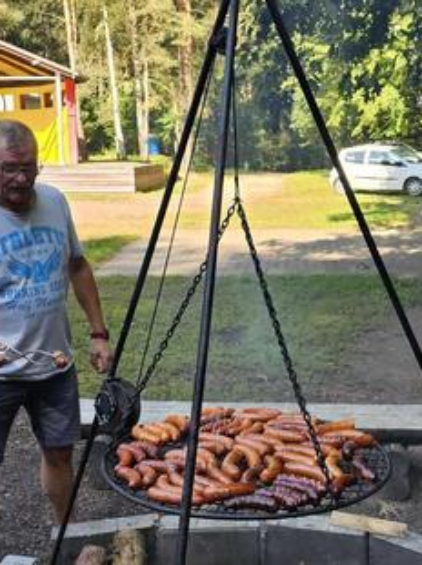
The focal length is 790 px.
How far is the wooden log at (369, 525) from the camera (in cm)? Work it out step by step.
Edges: (329, 516), (408, 532)
Actual size ≈ 30.0 cm
Size in the image = √((408 − 329)² + (532 − 516)²) = 81 px
Distance from the camera = focal length × actual size ÷ size in the image = 790 × 30.0 ÷ 81 = 292.6 cm
